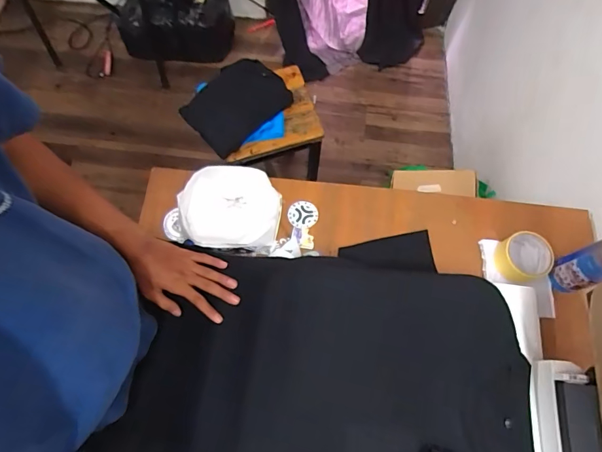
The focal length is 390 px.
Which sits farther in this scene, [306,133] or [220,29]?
[220,29]

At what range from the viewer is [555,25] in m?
1.362

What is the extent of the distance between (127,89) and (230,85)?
1.013 meters

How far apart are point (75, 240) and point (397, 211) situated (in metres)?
0.559

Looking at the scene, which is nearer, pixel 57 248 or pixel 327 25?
pixel 57 248

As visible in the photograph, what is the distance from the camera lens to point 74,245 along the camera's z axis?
16.95 inches

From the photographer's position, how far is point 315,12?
5.871 feet

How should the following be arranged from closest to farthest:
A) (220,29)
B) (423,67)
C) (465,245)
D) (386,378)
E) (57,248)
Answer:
(57,248), (386,378), (465,245), (220,29), (423,67)

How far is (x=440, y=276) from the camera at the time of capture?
0.668 metres

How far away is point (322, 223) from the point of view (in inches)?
30.59

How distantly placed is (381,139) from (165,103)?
1.016 metres

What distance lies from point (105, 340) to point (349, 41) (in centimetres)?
182.6

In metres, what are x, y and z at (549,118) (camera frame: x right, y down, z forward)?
(0.946, -0.409, 1.501)

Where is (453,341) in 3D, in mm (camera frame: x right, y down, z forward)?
(236, 179, 612)

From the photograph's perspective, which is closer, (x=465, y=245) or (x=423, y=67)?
(x=465, y=245)

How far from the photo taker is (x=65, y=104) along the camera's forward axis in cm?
184.4

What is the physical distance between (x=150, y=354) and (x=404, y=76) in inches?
70.62

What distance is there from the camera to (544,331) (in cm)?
72.5

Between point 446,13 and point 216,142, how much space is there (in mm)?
1607

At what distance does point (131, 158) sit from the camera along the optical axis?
1720 millimetres

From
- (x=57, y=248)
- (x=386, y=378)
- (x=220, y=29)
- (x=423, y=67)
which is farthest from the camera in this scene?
(x=423, y=67)

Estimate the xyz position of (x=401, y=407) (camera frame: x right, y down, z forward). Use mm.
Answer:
(151, 274, 595)

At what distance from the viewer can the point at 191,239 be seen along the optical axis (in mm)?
744
